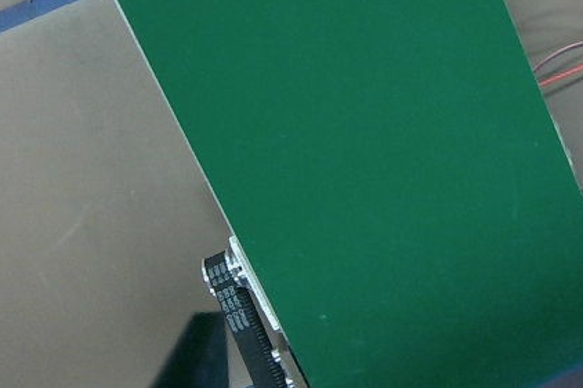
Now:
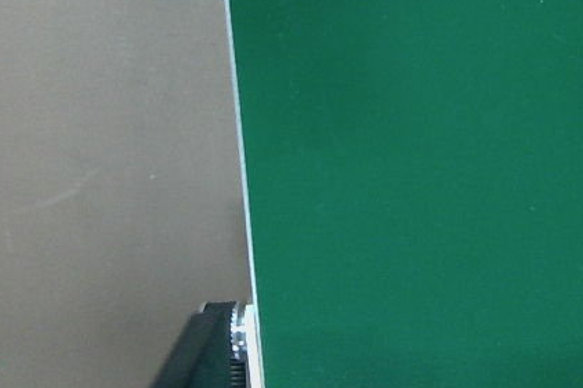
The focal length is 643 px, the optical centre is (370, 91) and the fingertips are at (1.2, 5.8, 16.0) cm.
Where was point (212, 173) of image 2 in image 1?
[175, 173]
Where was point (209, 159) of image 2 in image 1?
[169, 164]
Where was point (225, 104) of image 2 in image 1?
[167, 121]
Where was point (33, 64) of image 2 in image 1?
[12, 144]
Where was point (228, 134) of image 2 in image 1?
[177, 141]
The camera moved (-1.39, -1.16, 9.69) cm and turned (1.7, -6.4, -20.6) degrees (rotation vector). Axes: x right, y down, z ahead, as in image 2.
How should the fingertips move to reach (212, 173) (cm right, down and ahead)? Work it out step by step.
Same point in image 1: (175, 173)
Lens distortion: small
Corrected for the turn = (175, 173) rotated by (-1.7, 6.4, 20.6) degrees = (230, 130)
Shift in y = 130 − 173 = -43 px
Pixels from centre = 130 − 91 = 39 px
Depth = (focal length × move down − pixels from centre × move ahead) / shift = (643 × (-1.16) − 39 × 9.69) / (-43) = (-745.88 − 377.91) / (-43) = -1123.79 / (-43) = 26.1 cm
Right of the camera = (x − centre x) × depth / focal length = (212 − 370) × 26.1 / 643 = -6.4 cm
Down from the camera = (y − centre y) × depth / focal length = (173 − 91) × 26.1 / 643 = 3.3 cm
From the fingertips = (right, down, depth) − fingertips = (-6.4, 3.3, 26.1) − (1.2, 5.8, 16.0) = (-7.6, -2.5, 10.1) cm
Is that point where the fingertips would close? no
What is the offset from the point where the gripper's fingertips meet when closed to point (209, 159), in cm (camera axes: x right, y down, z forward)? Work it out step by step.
Same point in image 1: (169, 164)
Lens distortion: small
Corrected for the turn = (169, 164) rotated by (-1.7, 6.4, 20.6) degrees = (228, 120)
Shift in y = 120 − 159 = -39 px
Pixels from centre = 120 − 91 = 29 px
Depth = (focal length × move down − pixels from centre × move ahead) / shift = (643 × (-1.16) − 29 × 9.69) / (-39) = (-745.88 − 281.01) / (-39) = -1026.89 / (-39) = 26.3 cm
Right of the camera = (x − centre x) × depth / focal length = (209 − 370) × 26.3 / 643 = -6.6 cm
Down from the camera = (y − centre y) × depth / focal length = (159 − 91) × 26.3 / 643 = 2.8 cm
From the fingertips = (right, down, depth) − fingertips = (-6.6, 2.8, 26.3) − (1.2, 5.8, 16.0) = (-7.8, -3.0, 10.3) cm
Is that point where the fingertips would close? no
